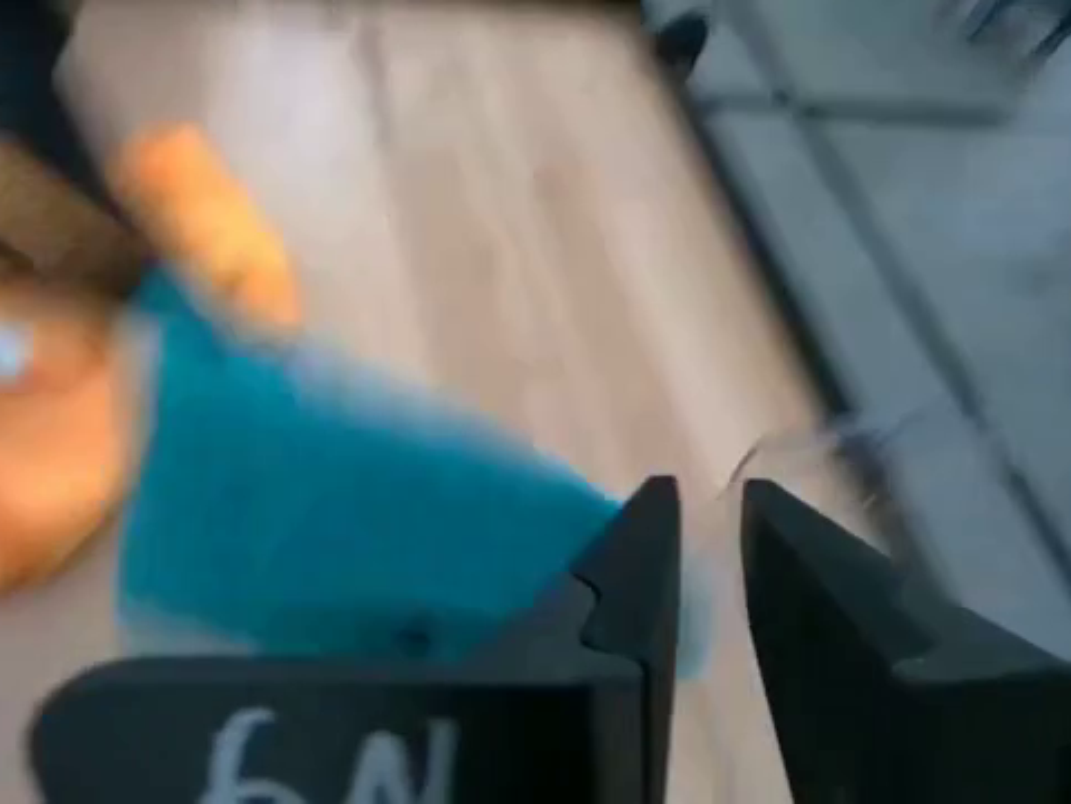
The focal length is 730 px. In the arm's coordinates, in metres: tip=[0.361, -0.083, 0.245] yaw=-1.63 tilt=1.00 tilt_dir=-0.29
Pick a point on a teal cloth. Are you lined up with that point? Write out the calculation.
Teal cloth: at (351, 525)
Where the gripper would land if lowered vertically: (468, 756)
Offset right in the image ≈ -0.052 m
Offset up in the image ≈ 0.005 m
Image right, in the arm's axes = (cos(yaw), sin(yaw)) = (cos(-1.63), sin(-1.63)) = (-0.059, -0.998)
Image up, in the arm's axes = (-sin(yaw), cos(yaw)) = (0.998, -0.059)
Move = offset right × image right + offset up × image up = -0.052 × (-0.059, -0.998) + 0.005 × (0.998, -0.059) = (0.008, 0.052) m
Target = tip + move = (0.361, -0.083) + (0.008, 0.052) = (0.369, -0.031) m
Distance to move = √(0.008² + 0.052²) = 0.053 m
Lined up (within 0.02 m)? 0.053 ≥ 0.02, so no
